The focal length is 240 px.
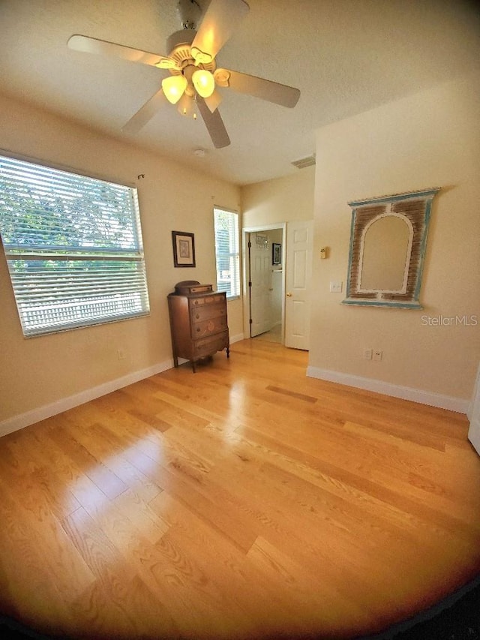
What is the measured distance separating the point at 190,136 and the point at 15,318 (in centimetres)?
230

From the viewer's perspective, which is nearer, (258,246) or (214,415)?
(214,415)

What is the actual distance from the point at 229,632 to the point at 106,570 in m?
0.59

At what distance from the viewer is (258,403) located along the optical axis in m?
2.30

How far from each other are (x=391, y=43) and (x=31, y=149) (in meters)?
2.66

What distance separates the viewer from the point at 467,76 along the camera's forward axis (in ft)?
5.60

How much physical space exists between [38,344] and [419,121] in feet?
12.1

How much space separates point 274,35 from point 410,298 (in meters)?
2.12

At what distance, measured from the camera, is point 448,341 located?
2059mm

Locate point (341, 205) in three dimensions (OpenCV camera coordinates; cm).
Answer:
(101, -114, 234)

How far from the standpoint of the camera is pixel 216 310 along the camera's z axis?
10.6ft

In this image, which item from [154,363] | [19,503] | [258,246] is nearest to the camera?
[19,503]

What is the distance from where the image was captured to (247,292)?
4.30 metres

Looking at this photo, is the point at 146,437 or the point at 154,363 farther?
the point at 154,363

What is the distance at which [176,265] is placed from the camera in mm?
3129

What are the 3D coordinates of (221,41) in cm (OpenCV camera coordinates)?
(-8, -122, 104)

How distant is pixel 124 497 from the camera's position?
54.8 inches

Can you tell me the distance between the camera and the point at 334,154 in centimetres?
229

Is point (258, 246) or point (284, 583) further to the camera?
point (258, 246)

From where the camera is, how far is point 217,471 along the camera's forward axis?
1.54m

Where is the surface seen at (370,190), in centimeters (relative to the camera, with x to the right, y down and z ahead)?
(120, -120, 218)

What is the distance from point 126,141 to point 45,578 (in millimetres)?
3328

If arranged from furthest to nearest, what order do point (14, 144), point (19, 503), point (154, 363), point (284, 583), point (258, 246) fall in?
point (258, 246), point (154, 363), point (14, 144), point (19, 503), point (284, 583)
